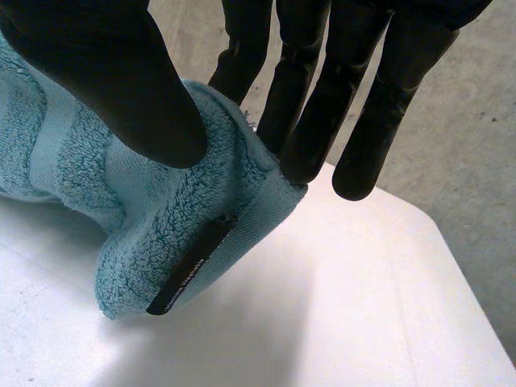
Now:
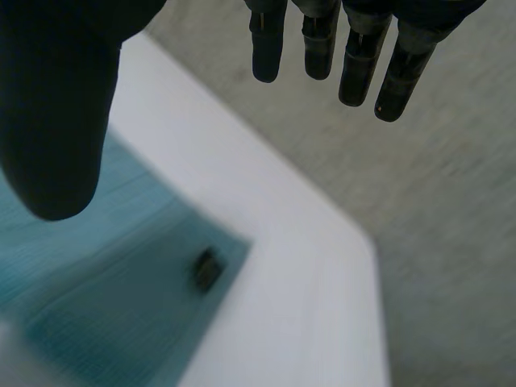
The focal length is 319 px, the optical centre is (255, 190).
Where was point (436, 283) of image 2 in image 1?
[512, 239]
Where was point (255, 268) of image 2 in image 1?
[328, 254]
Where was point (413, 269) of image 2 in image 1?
[481, 231]
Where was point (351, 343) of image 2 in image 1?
[446, 308]
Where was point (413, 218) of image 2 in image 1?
[464, 178]
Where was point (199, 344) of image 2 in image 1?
[303, 326]
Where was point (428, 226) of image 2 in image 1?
[483, 181]
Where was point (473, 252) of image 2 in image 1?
out of view
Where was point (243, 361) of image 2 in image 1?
[349, 336]
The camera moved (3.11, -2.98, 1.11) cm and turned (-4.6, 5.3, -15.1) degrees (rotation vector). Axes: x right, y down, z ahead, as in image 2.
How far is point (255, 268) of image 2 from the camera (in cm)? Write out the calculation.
Same point in image 1: (328, 254)
Lens distortion: small
Corrected for the turn = (328, 254) rotated by (4.6, -5.3, 15.1) degrees = (282, 240)
Shift in y = 240 - 268 = -28 px
Pixels from centre = 240 - 190 = 50 px
Depth = (focal length * move down - pixels from centre * move ahead) / shift = (319 * (-2.98) - 50 * 1.11) / (-28) = (-950.62 - 55.5) / (-28) = -1006.12 / (-28) = 35.9 cm
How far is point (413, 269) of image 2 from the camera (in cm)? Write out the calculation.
Same point in image 1: (481, 231)
Lens distortion: small
Corrected for the turn = (481, 231) rotated by (4.6, -5.3, 15.1) degrees = (423, 254)
Shift in y = 254 - 269 = -15 px
Pixels from centre = 254 - 190 = 64 px
Depth = (focal length * move down - pixels from centre * move ahead) / shift = (319 * (-2.98) - 64 * 1.11) / (-15) = (-950.62 - 71.04) / (-15) = -1021.66 / (-15) = 68.1 cm
